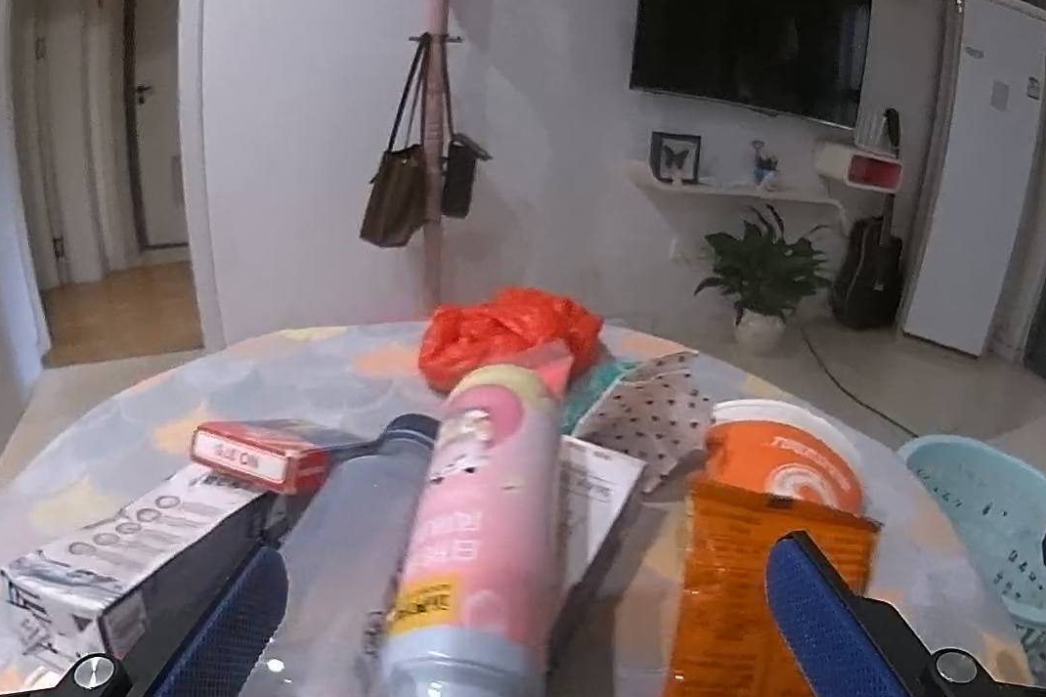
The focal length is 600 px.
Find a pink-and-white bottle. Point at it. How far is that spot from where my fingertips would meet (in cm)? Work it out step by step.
Where the fingertips would meet: pixel (526, 534), depth ≈ 13.1 cm
Pink-and-white bottle: pixel (470, 614), depth ≈ 15.0 cm
Ahead = object depth - fingertip depth = 15.0 - 13.1 = 1.9 cm
Right of the fingertips ≈ -1.5 cm
Down from the fingertips ≈ 2.8 cm
Total distance = √(ahead² + right² + down²) = √(1.9² + (-1.5)² + 2.8²) = 3.7 cm
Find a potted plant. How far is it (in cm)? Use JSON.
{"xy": [763, 269], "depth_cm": 199.7}
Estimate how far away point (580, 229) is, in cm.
199.8
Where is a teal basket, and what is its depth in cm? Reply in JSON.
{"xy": [997, 503], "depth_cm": 51.4}
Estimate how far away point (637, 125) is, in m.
1.870
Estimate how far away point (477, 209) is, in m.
1.856
